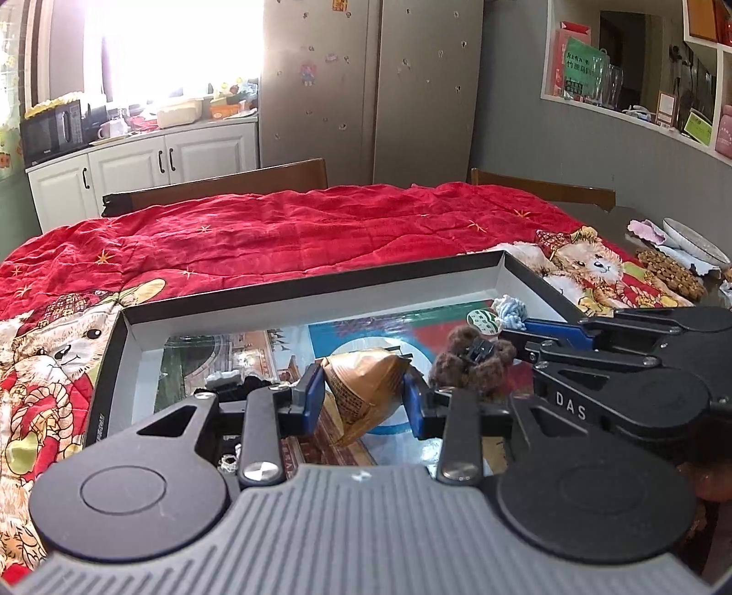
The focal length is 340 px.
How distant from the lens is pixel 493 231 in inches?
16.45

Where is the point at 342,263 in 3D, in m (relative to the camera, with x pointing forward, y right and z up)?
(0.329, -0.019, 0.026)

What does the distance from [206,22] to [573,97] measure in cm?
190.5

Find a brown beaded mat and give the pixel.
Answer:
(670, 273)

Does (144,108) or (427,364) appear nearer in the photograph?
(427,364)

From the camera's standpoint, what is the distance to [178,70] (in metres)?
1.449

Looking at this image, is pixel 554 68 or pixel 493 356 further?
pixel 554 68

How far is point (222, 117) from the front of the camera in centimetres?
145.5

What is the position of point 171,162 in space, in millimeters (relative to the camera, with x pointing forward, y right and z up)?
(1364, -916, 616)

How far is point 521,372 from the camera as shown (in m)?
0.211

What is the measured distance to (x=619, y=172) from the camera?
2.555 ft

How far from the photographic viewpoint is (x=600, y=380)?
0.114 meters

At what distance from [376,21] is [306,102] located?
42.8 cm

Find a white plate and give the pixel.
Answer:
(691, 236)

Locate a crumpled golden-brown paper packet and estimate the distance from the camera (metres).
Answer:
[362, 389], 0.133 metres

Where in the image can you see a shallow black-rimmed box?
(320, 282)

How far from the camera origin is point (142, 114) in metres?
1.385

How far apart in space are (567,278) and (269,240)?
0.336 m

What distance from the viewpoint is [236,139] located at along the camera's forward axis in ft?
4.657

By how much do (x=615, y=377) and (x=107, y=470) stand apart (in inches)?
6.49

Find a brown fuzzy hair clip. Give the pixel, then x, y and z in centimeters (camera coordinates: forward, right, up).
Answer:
(470,365), at (17.8, 6.0, -4.1)

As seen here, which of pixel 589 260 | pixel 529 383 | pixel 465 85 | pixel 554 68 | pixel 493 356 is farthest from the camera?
pixel 465 85
